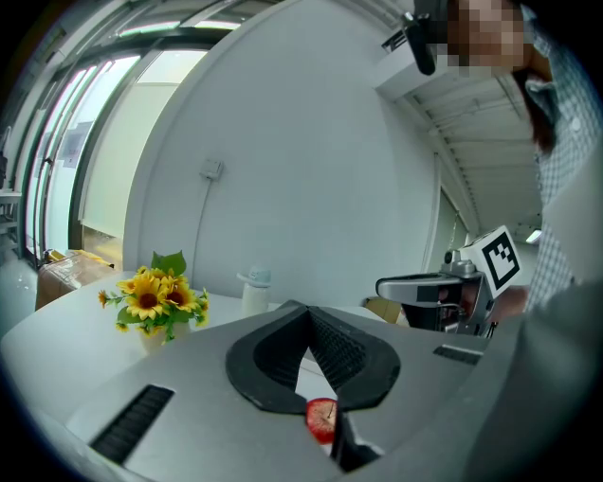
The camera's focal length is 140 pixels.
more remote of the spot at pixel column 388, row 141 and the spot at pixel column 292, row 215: the spot at pixel column 388, row 141
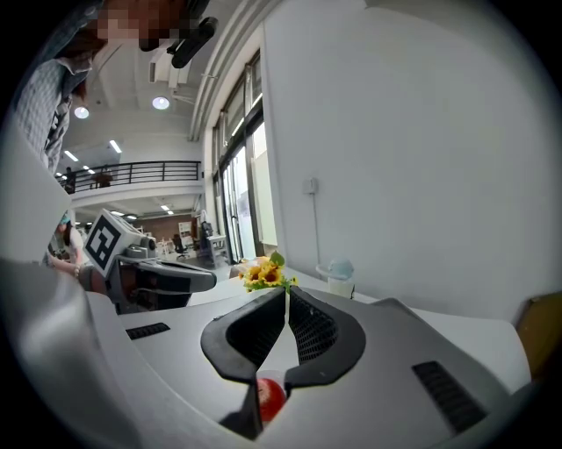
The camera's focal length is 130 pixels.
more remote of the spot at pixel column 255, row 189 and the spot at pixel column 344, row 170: the spot at pixel column 255, row 189
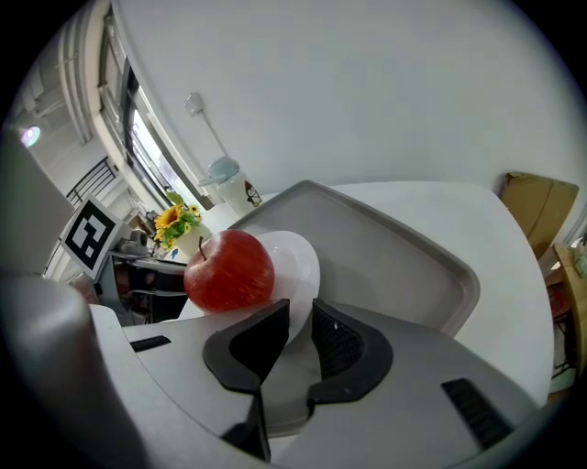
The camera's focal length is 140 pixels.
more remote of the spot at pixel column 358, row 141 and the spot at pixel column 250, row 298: the spot at pixel column 358, row 141
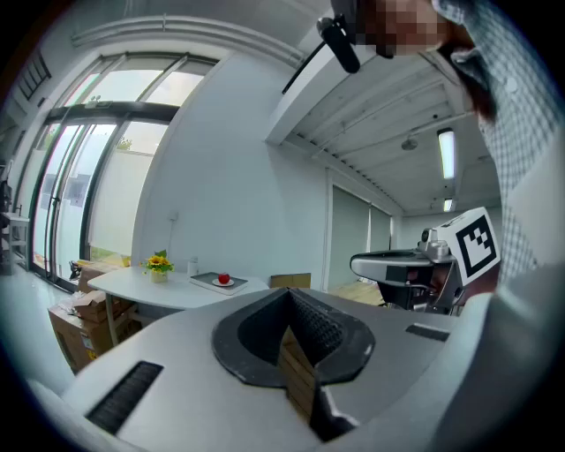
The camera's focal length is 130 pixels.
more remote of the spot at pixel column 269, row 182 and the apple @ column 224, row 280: the spot at pixel column 269, row 182
